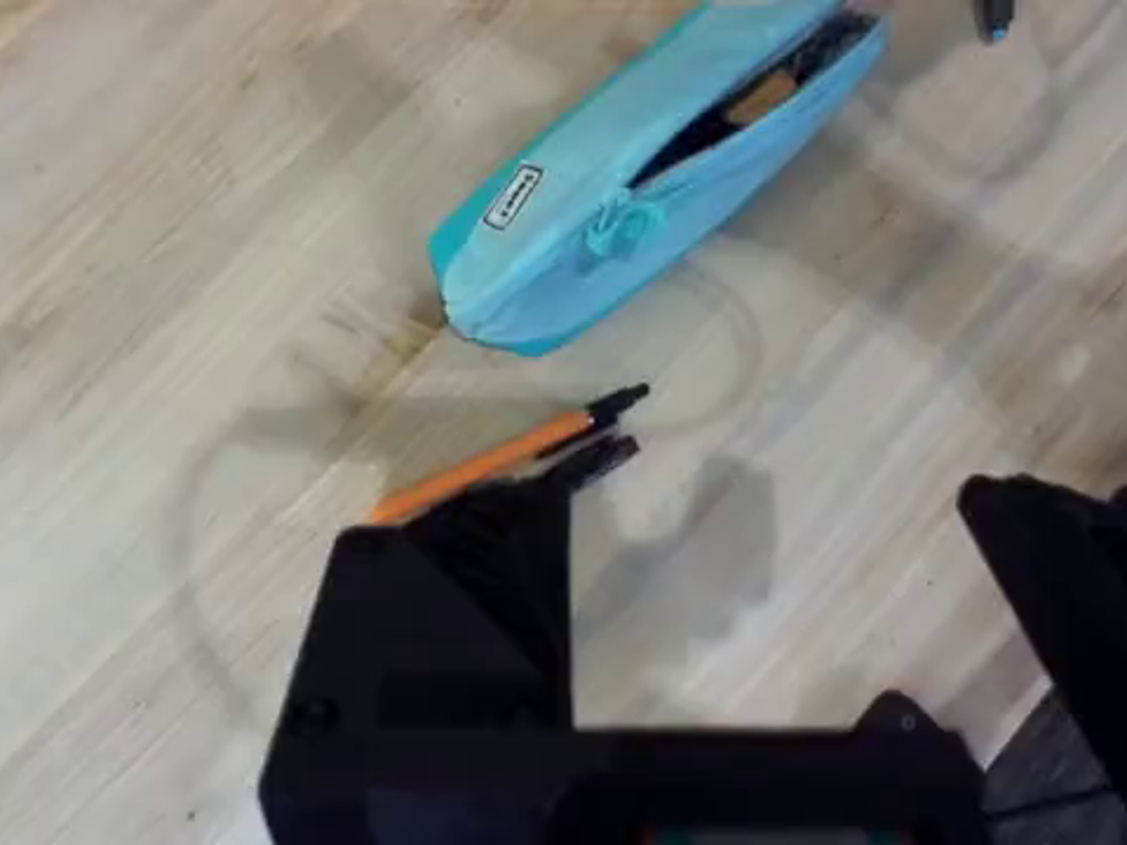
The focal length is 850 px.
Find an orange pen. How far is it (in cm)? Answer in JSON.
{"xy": [571, 426], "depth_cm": 41.1}
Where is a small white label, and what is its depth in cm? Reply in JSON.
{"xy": [515, 195], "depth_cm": 37.3}
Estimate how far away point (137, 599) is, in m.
0.38
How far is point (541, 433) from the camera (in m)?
0.41
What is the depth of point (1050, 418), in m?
0.46
